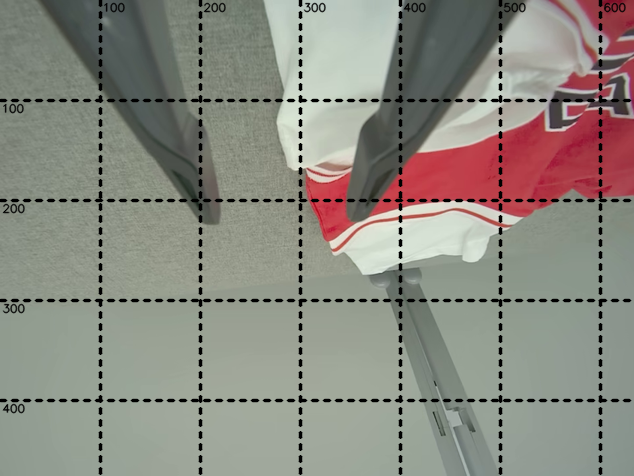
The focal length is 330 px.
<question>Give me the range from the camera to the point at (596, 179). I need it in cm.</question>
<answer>Around 22.4 centimetres</answer>
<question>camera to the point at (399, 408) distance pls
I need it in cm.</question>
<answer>Around 52.8 centimetres</answer>
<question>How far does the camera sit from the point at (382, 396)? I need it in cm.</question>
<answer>Around 53.8 centimetres</answer>
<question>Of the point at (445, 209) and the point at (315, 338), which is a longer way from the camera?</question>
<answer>The point at (315, 338)</answer>
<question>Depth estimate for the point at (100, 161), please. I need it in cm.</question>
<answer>Around 17.7 centimetres</answer>
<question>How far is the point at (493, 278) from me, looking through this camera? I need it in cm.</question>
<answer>Around 70.1 centimetres</answer>
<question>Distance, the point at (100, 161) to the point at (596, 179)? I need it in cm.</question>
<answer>Around 31.4 centimetres</answer>
